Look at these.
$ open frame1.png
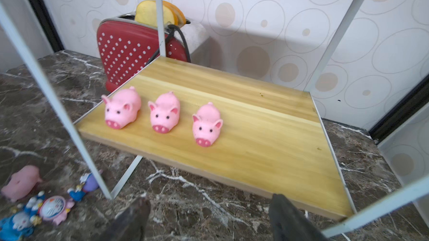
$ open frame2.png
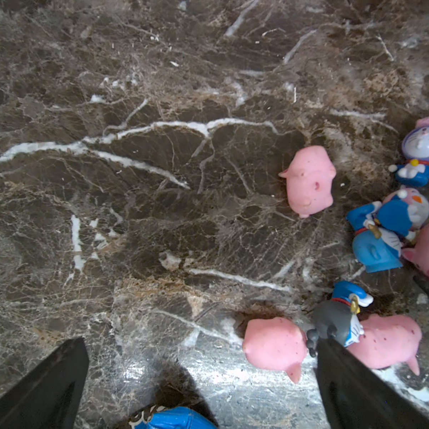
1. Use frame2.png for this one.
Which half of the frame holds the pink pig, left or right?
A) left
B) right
B
